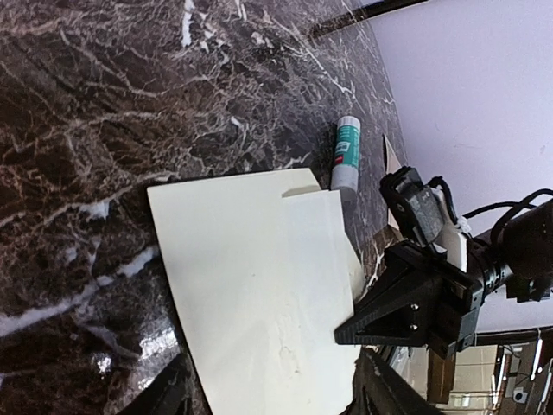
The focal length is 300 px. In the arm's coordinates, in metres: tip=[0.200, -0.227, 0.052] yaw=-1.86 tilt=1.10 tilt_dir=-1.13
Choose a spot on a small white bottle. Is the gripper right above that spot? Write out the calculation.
Small white bottle: at (344, 181)
Spot straight below the gripper: (192, 346)
Gap right in the image ≈ 0.141 m
Gap up in the image ≈ 0.108 m
Image right, in the arm's axes = (cos(yaw), sin(yaw)) = (cos(-1.86), sin(-1.86)) = (-0.285, -0.958)
Image up, in the arm's axes = (-sin(yaw), cos(yaw)) = (0.958, -0.285)
Move = gap right * image right + gap up * image up = 0.141 * (-0.285, -0.958) + 0.108 * (0.958, -0.285) = (0.063, -0.166) m
New position = tip + move = (0.200, -0.227) + (0.063, -0.166) = (0.263, -0.393) m
Length of the move = sqrt(0.063^2 + (-0.166)^2) = 0.178 m
Lined up (within 0.02 m)? 0.178 >= 0.02, so no
